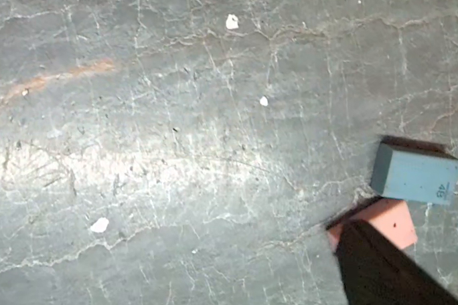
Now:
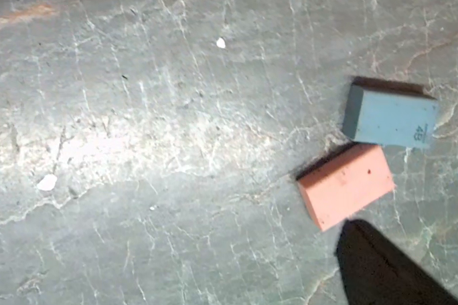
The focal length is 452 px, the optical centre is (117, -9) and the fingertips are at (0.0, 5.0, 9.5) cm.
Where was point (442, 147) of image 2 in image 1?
out of view
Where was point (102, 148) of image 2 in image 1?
[152, 195]
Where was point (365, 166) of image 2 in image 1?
[391, 220]
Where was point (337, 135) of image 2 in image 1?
[366, 189]
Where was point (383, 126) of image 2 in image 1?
[409, 183]
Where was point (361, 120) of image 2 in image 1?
[389, 177]
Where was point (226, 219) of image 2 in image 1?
[261, 264]
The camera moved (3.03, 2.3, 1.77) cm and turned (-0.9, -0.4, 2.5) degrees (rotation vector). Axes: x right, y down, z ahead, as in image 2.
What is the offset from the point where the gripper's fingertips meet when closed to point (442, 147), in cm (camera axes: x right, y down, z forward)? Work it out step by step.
Same point in image 1: out of view, so can't triangulate
Depth by eye ≈ 24.4 cm
Right of the camera ≈ 17.7 cm
Down from the camera ≈ 7.9 cm
From the fingertips = (right, down, depth) − fingertips = (17.7, 7.9, 24.4) − (0.0, 5.0, 9.5) = (17.7, 2.9, 14.9) cm
Between the fingers? no
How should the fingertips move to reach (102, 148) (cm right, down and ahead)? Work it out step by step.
Same point in image 1: (152, 195)
Lens distortion: small
With the camera's turn undone = (152, 195) rotated by (0.9, 0.4, -2.5) degrees = (164, 185)
Parallax in x = 164 − 102 = 62 px
Pixels from centre = 164 − 117 = 47 px
Depth = (focal length × move right − pixels from centre × move ahead) ÷ parallax = (452 × 3.03 − 47 × 1.77) ÷ 62 = (1369.56 − 83.19) ÷ 62 = 1286.37 ÷ 62 = 20.7 cm
Right of the camera ≈ -0.7 cm
Down from the camera ≈ 6.8 cm
From the fingertips = (right, down, depth) − fingertips = (-0.7, 6.8, 20.7) − (0.0, 5.0, 9.5) = (-0.7, 1.8, 11.2) cm
Between the fingers? no
